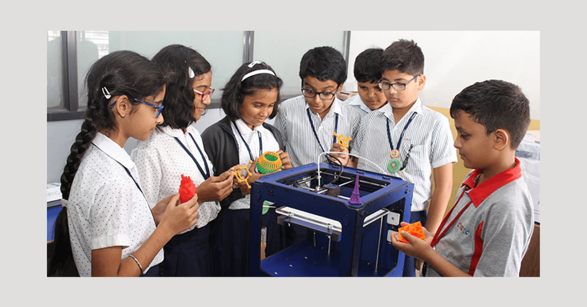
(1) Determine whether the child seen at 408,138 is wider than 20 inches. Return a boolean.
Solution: False
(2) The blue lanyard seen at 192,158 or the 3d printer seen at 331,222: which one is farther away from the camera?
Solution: blue lanyard
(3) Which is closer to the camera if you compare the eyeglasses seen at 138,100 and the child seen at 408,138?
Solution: eyeglasses
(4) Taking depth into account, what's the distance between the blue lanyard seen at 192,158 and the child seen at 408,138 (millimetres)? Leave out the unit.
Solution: 722
